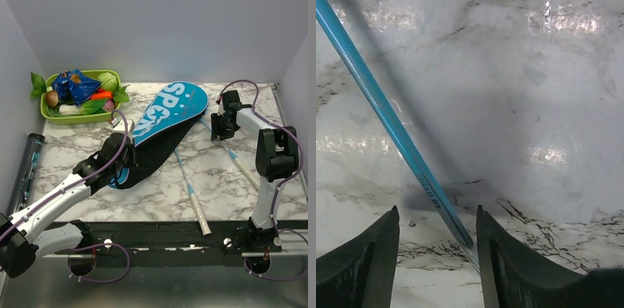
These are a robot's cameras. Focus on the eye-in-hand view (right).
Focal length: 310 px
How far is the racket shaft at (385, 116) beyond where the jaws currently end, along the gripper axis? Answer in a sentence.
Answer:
Moving straight along its axis, the tool tip reaches the level of the racket shaft at (385, 116) after 0.020 meters.
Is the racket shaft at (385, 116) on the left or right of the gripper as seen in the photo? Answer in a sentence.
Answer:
With respect to the fingers, the racket shaft at (385, 116) is located on the left.
